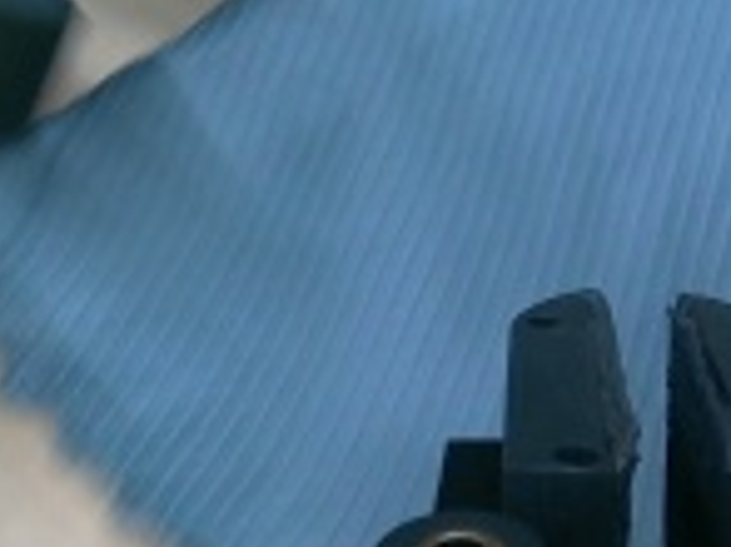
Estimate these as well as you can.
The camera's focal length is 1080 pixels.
### What distance is the spot at pixel x=236, y=72 from the camera at in cm?
It's roughly 18.1 cm from the lens.

### In this image, which is closer: the spot at pixel x=241, y=82 or the spot at pixel x=241, y=420?
the spot at pixel x=241, y=420

### What distance is the spot at pixel x=450, y=256 from the camera at in cm?
Looks like 15.0 cm.

### Under 30 cm from the camera, the cloth at x=494, y=181? Answer yes or no.
Yes

### Along the viewing direction, how far away is the spot at pixel x=614, y=171 in cm?
I'd say 15.4 cm.

### What distance is the spot at pixel x=514, y=77 from the camera at in cm?
It's about 17.0 cm away.

